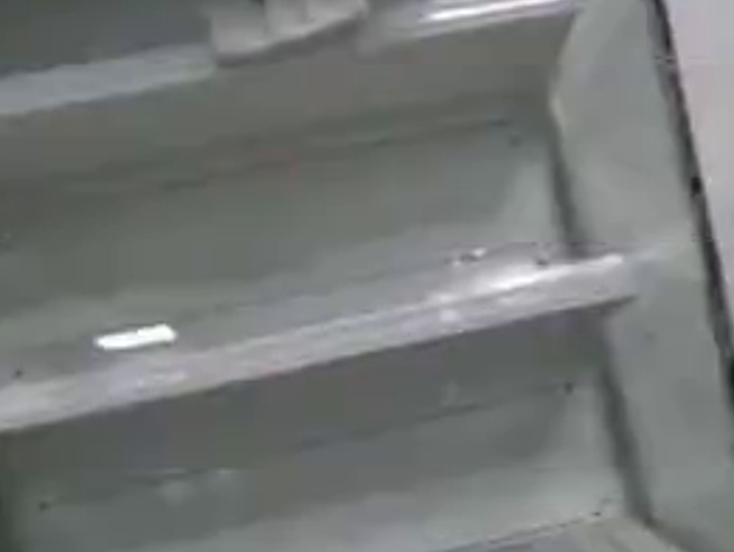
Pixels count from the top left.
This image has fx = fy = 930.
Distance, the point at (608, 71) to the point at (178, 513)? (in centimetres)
84.8

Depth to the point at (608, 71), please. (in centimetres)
111.6

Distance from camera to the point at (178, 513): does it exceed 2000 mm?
no

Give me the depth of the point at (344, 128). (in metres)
1.434

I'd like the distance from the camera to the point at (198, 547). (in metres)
1.349

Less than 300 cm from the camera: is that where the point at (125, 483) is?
yes

